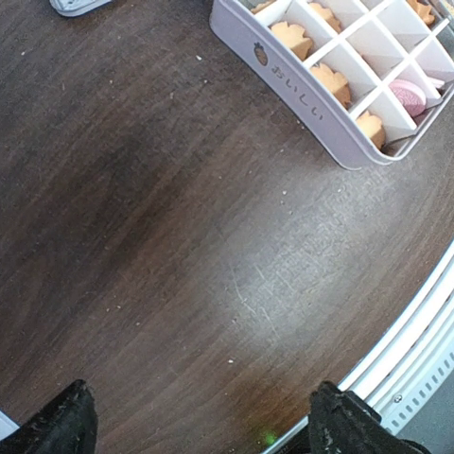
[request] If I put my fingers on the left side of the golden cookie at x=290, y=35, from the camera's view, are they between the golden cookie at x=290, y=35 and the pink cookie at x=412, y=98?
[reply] no
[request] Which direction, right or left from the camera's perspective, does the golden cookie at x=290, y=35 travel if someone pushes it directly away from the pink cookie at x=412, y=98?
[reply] left
